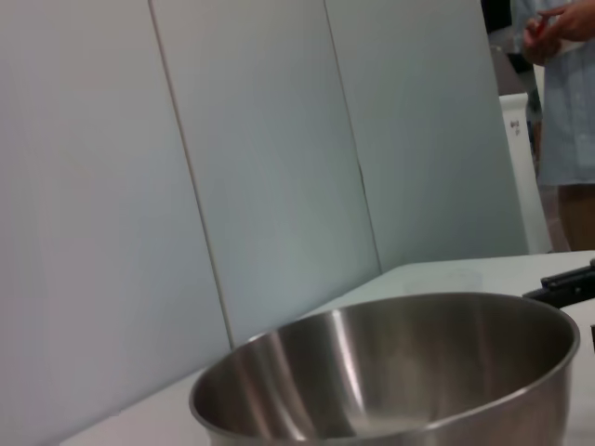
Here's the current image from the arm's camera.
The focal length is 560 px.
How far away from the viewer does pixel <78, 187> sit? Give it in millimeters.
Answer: around 601 mm
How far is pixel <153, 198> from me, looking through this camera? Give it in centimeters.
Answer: around 67.0 cm
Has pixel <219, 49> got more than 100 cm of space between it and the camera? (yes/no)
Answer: no
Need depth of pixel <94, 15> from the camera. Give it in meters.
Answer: around 0.642 m
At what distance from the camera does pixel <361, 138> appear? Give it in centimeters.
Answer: around 100.2 cm
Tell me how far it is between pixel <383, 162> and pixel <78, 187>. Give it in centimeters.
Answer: around 59.5 cm
